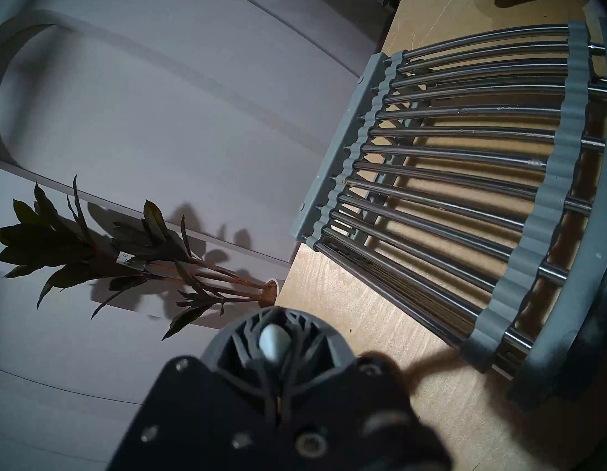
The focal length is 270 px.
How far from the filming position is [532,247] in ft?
0.375

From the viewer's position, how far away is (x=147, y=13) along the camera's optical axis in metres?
1.057

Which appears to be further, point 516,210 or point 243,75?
point 243,75

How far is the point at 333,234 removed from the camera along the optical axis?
243 millimetres

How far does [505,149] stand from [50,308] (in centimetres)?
199.6

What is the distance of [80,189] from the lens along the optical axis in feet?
4.099

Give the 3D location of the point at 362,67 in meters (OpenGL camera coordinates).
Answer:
(0.439, 1.214, -1.869)

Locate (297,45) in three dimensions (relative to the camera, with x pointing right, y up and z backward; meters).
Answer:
(-0.020, 1.084, -1.440)

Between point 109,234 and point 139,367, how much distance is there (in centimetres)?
97.0

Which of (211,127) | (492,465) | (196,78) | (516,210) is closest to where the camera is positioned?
(492,465)

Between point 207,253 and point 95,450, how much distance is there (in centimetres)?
164.1

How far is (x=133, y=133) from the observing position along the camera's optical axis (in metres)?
1.315

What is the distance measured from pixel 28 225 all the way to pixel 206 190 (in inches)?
36.23

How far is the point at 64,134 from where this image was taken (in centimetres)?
114.9

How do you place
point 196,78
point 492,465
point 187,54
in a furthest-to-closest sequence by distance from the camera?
point 196,78 → point 187,54 → point 492,465

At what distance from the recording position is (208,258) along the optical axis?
4.836 feet

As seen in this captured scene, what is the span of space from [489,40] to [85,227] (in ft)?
4.533

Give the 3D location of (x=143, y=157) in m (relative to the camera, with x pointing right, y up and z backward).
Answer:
(-0.876, 0.432, -1.368)

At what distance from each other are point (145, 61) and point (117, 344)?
1.674m

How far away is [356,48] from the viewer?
1814 mm

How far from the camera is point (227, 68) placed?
4.269 ft

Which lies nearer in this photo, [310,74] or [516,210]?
[516,210]

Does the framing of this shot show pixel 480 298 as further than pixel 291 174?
No
